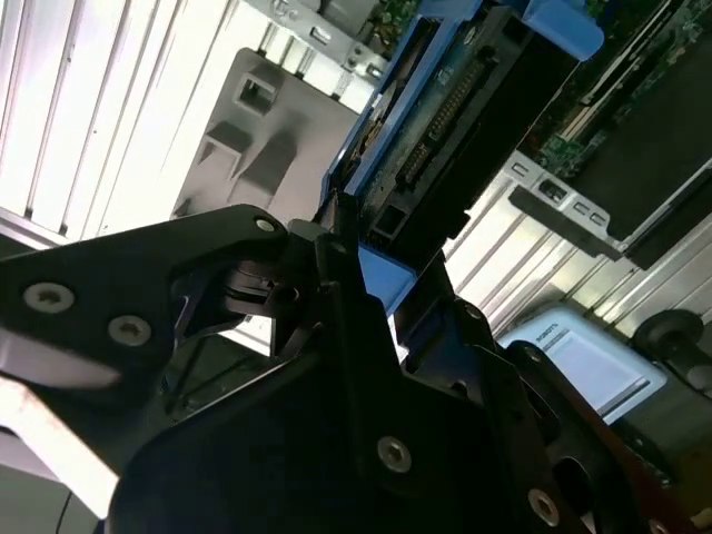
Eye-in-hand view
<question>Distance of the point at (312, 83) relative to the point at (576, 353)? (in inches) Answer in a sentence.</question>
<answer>The Euclidean distance from the point at (576, 353) to the point at (312, 83) measures 17.4 inches.</answer>
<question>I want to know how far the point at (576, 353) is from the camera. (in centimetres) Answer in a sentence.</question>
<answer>From the viewpoint of this photo, the point at (576, 353) is 54.5 centimetres away.</answer>
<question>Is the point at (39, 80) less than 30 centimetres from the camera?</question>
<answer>No</answer>
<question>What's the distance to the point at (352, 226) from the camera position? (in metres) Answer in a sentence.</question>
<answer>The distance between the lens and the point at (352, 226) is 0.127 metres.</answer>
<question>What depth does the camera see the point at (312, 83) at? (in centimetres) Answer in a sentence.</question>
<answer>The camera is separated from the point at (312, 83) by 42.4 centimetres.</answer>
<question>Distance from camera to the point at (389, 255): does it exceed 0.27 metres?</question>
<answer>No</answer>
